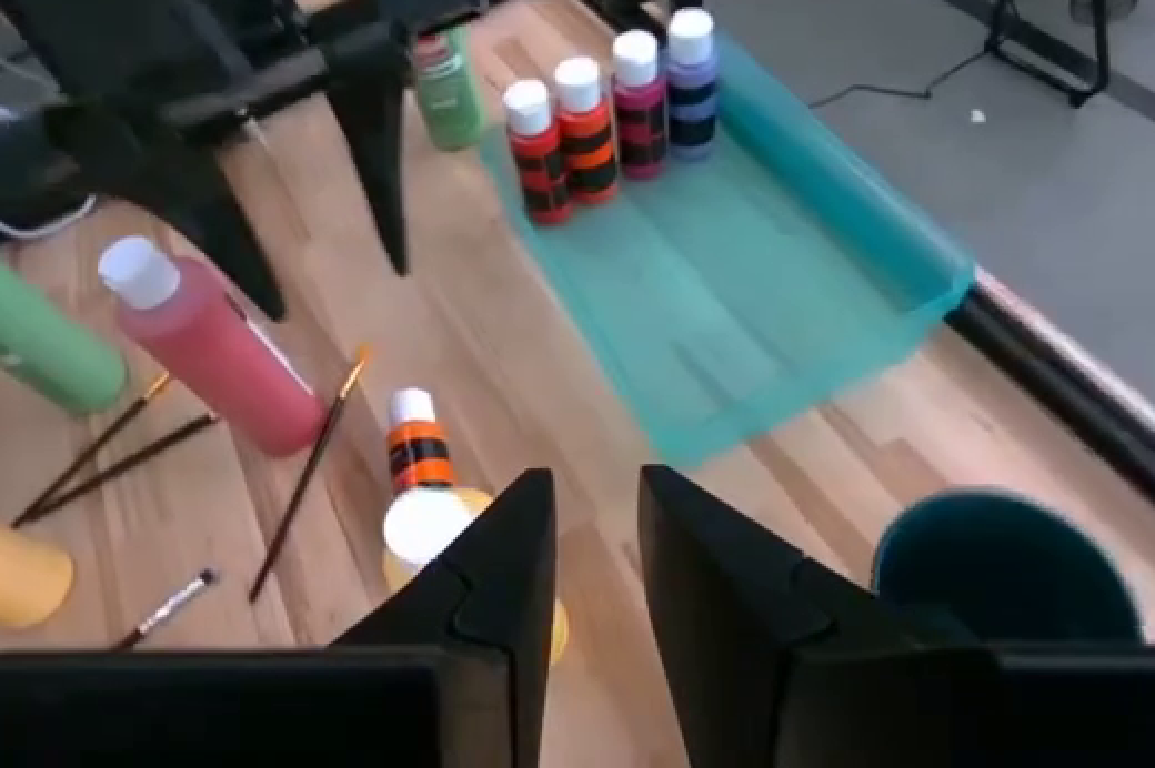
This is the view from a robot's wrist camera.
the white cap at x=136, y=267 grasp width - 35 millimeters.
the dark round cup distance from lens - 288 millimeters.
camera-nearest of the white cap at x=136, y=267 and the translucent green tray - The white cap.
